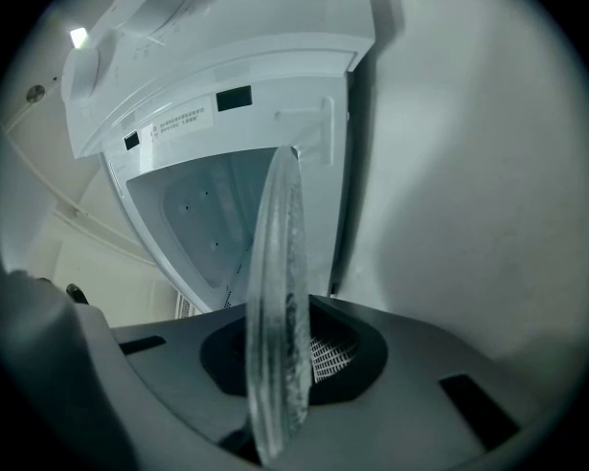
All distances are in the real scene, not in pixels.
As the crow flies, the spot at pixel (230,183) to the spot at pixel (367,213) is 0.337 m.
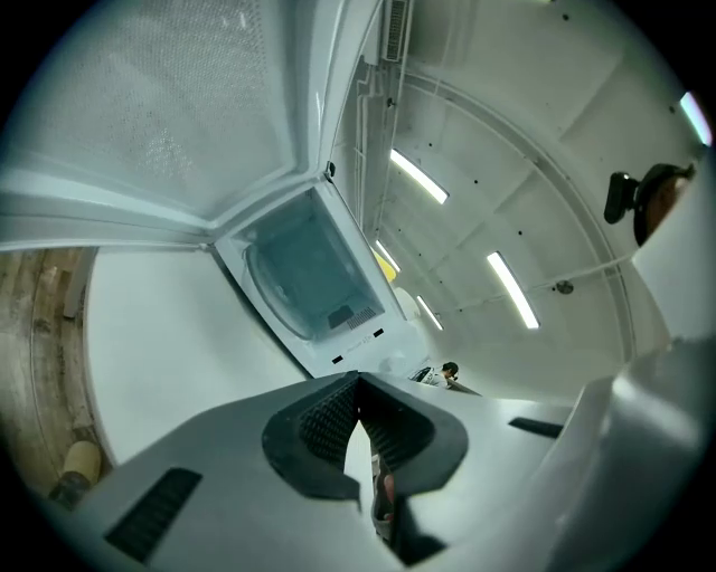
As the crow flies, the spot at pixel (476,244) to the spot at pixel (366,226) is 3.285 m.
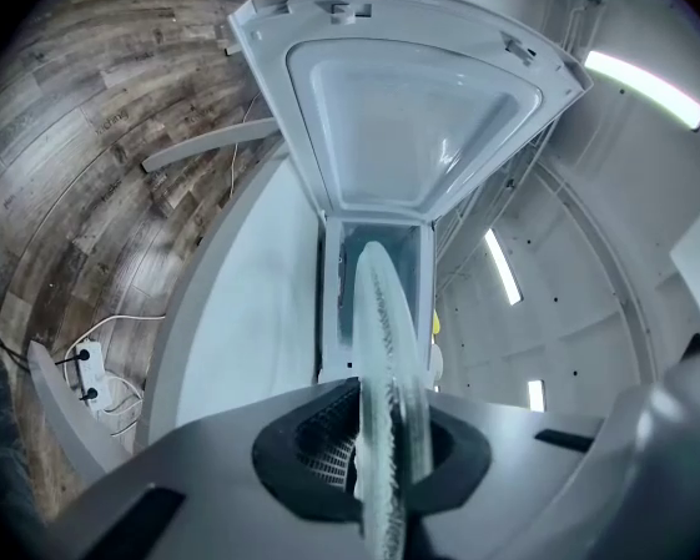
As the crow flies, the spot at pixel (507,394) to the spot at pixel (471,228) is 3.241 m.
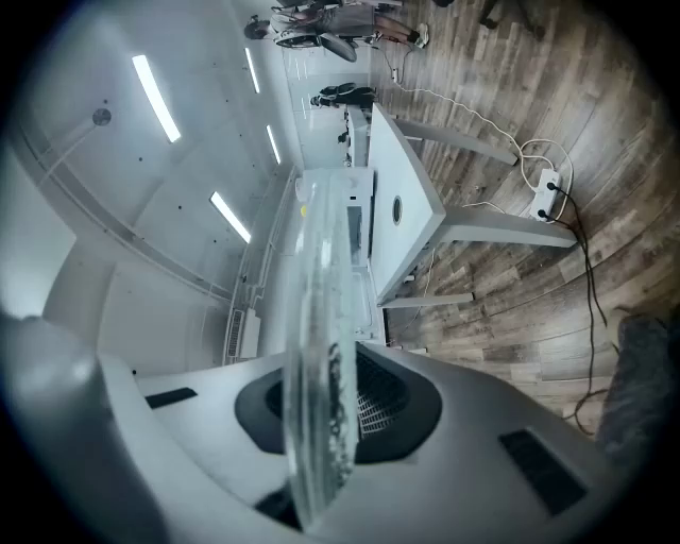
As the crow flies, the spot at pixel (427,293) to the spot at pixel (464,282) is 0.568 m.
